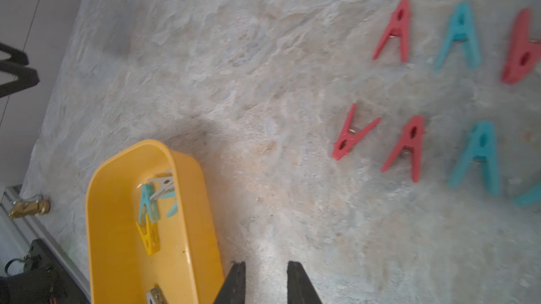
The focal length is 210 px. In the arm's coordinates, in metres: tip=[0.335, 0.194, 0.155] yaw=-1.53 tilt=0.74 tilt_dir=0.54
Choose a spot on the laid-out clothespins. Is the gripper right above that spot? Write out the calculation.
Laid-out clothespins: pixel (410, 145)
Spot straight below the gripper: (319, 224)
Gap right in the picture ≈ 0.085 m
Gap up in the picture ≈ 0.072 m
Picture right, in the arm's axes = (cos(yaw), sin(yaw)) = (cos(-1.53), sin(-1.53)) = (0.041, -0.999)
Picture up, in the arm's axes = (-sin(yaw), cos(yaw)) = (0.999, 0.041)
Move = gap right · picture right + gap up · picture up = 0.085 · (0.041, -0.999) + 0.072 · (0.999, 0.041) = (0.075, -0.082) m
New position = tip + move = (0.335, 0.194) + (0.075, -0.082) = (0.410, 0.112) m
Length of the move = √(0.075² + (-0.082)²) = 0.111 m
Lined up (within 0.02 m)? 0.111 ≥ 0.02, so no
